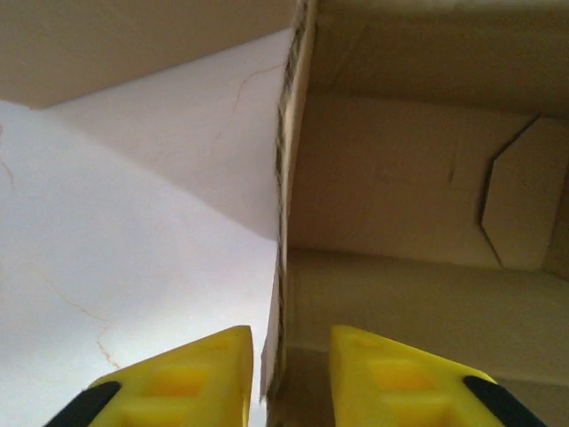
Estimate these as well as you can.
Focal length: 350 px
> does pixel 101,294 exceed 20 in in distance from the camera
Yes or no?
No
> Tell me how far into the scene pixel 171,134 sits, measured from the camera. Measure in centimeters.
29.4 cm
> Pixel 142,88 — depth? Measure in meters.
0.288 m
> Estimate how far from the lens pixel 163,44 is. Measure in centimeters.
23.7 cm
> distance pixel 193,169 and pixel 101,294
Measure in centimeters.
14.5 cm
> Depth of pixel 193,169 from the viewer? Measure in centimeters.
29.8 cm
